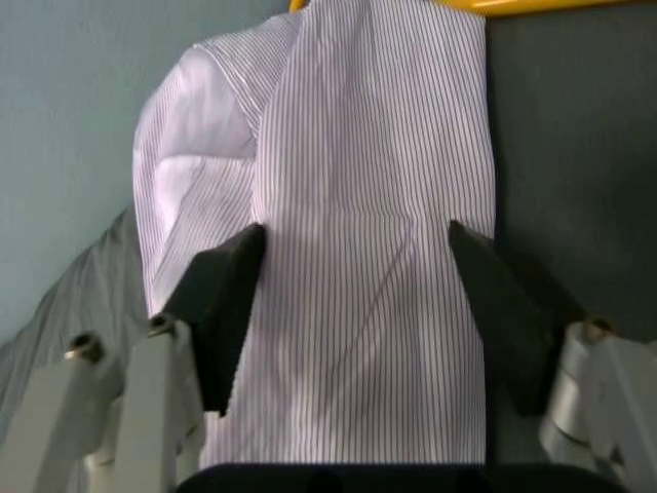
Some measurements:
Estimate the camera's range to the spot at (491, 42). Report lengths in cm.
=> 16.7 centimetres
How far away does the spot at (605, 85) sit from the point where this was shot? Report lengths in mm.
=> 133 millimetres
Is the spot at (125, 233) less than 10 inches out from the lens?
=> no
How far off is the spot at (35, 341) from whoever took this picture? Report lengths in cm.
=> 63.5 centimetres
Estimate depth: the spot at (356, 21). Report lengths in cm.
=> 18.6 centimetres
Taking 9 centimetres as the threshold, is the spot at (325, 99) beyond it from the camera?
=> yes
